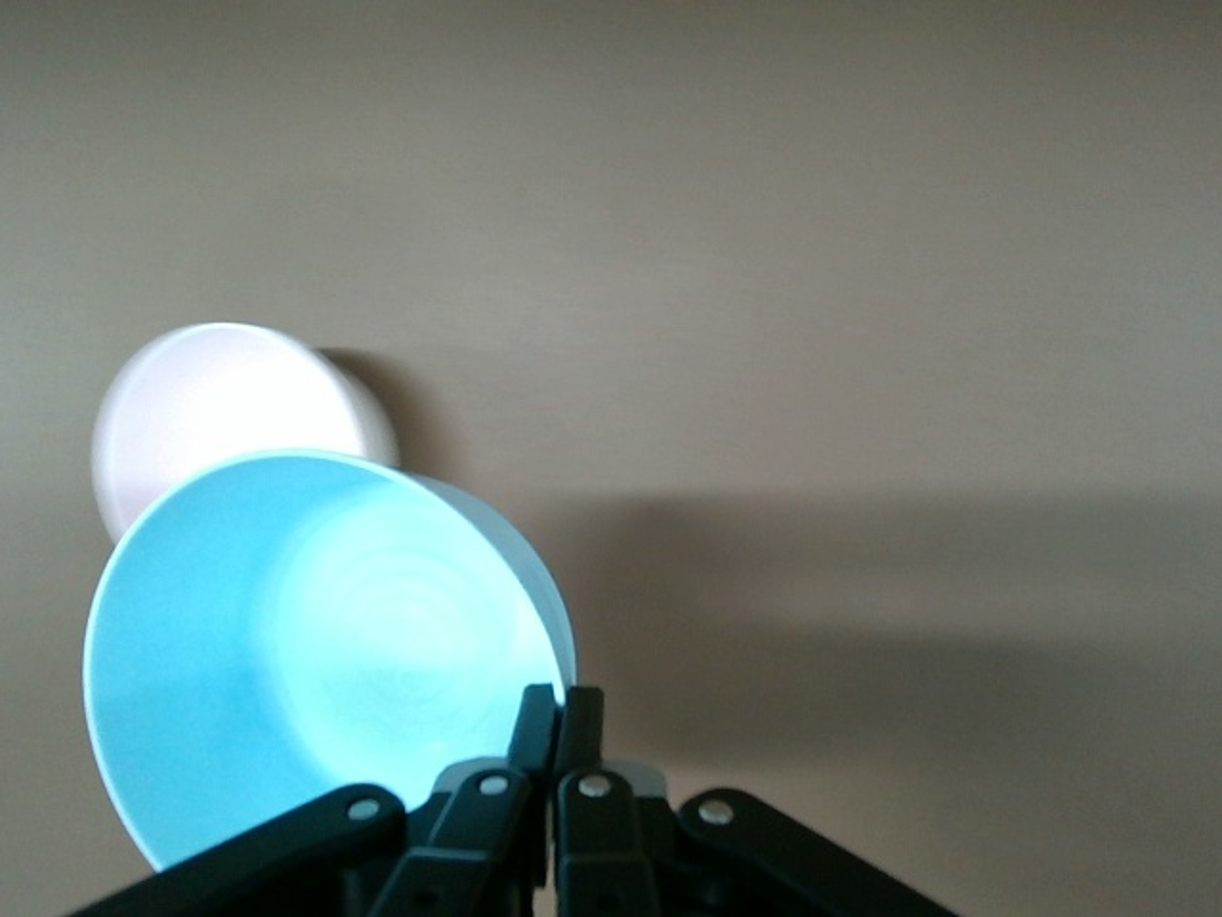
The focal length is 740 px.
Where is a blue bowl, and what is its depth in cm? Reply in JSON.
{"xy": [316, 621], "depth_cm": 18.6}
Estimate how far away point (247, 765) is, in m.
0.17
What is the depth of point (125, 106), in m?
0.35
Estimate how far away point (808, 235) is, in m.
0.30
